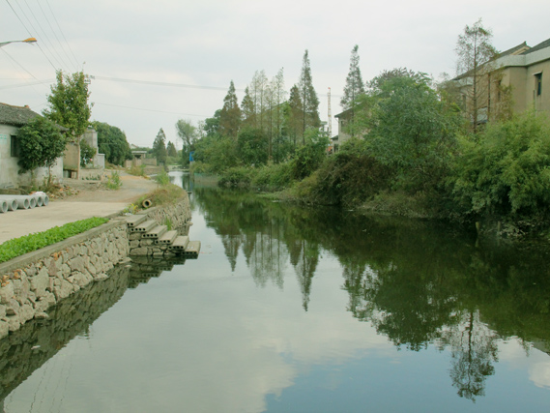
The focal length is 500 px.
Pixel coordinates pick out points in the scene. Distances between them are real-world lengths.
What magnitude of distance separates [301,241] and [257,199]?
1875 cm

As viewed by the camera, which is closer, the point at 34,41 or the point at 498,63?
the point at 34,41

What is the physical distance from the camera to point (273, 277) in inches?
468

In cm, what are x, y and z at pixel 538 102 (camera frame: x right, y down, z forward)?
(1603, -635, 3068)

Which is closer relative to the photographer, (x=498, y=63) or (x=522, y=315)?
(x=522, y=315)

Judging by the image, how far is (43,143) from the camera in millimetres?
19887

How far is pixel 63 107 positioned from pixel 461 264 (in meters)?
23.9

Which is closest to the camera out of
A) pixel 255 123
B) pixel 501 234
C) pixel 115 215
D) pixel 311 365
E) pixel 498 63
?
pixel 311 365

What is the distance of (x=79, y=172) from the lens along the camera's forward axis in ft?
102

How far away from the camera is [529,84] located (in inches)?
1248

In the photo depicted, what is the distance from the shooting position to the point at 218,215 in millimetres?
25453

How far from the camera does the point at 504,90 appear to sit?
91.5 feet

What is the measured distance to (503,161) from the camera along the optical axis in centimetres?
1748

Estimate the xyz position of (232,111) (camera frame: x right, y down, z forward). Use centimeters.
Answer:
(-561, -1248, 6551)

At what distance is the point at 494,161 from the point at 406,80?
28.4 feet

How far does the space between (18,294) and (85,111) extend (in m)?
23.5

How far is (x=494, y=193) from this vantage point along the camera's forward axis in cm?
1804

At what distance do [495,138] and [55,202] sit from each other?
16410mm

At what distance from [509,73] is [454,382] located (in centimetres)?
3030

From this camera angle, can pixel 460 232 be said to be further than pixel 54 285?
Yes

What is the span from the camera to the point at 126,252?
1326 centimetres

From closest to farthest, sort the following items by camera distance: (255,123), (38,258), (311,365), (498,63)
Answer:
(311,365) < (38,258) < (498,63) < (255,123)

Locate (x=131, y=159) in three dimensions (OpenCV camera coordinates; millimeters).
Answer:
(-22439, -7428, 77601)
